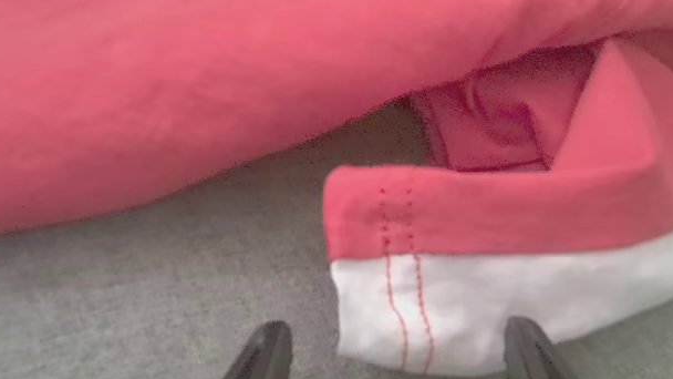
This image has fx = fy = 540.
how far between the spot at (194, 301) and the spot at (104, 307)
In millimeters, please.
18 millimeters
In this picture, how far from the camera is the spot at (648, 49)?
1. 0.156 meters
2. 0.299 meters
1. 0.156 meters
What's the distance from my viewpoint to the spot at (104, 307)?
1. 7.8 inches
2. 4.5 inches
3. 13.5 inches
2. 4.5 inches
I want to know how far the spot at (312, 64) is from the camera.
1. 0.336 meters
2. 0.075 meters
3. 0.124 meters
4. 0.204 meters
3. 0.124 meters
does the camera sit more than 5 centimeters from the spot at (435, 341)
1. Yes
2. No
1. Yes
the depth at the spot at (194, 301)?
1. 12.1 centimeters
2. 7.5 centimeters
1. 12.1 centimeters
